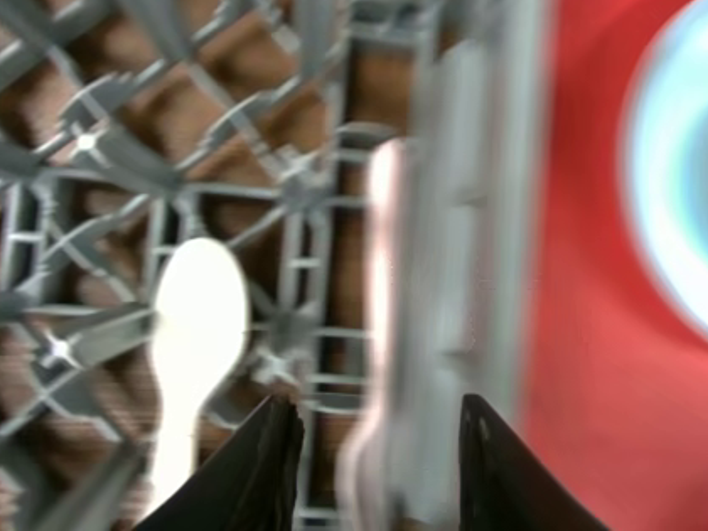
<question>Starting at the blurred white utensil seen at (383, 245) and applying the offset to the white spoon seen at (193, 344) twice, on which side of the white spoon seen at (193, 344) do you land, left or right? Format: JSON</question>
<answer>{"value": "left"}</answer>
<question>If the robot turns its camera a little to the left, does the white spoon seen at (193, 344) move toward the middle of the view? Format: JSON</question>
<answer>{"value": "yes"}</answer>
